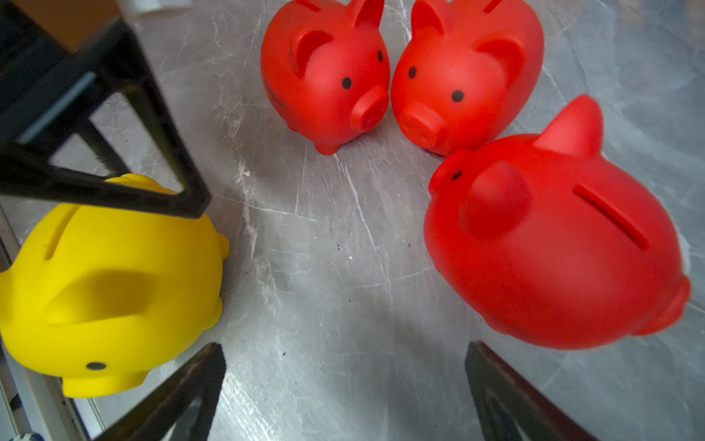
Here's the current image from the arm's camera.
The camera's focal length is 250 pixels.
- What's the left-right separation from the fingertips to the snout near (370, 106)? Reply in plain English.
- 0.018 meters to the right to line up with the snout near (370, 106).
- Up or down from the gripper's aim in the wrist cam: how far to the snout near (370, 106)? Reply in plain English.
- About 0.073 meters up.
